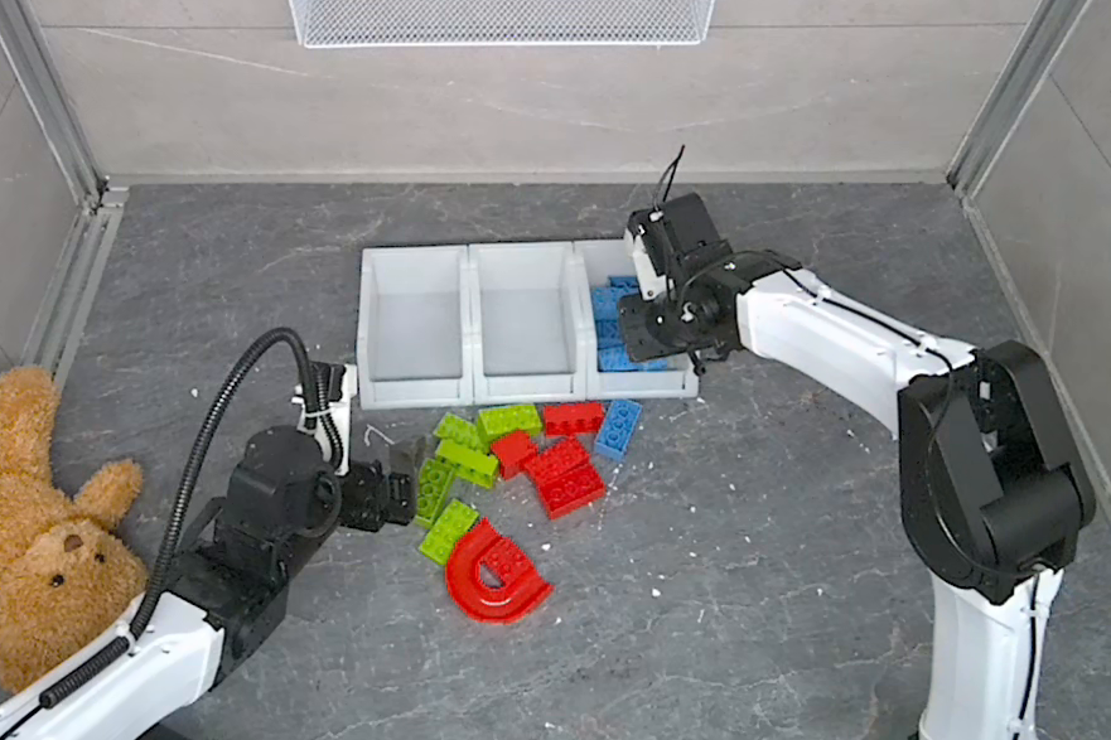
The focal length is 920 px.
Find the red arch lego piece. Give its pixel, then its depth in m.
(492, 578), 0.888 m
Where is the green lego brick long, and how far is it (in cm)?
(473, 464), 94.3 cm
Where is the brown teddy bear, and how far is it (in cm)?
(52, 569), 79.6 cm
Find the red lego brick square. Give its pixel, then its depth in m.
(513, 451), 0.952 m
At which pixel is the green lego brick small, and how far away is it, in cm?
(438, 543), 90.3 cm
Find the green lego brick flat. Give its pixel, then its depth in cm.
(450, 429), 98.9 cm
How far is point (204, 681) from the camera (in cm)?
59.0
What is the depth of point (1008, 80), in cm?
113.8
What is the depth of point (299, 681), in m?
0.831
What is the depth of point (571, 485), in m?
0.936
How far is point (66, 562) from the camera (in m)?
0.798
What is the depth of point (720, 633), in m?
0.862
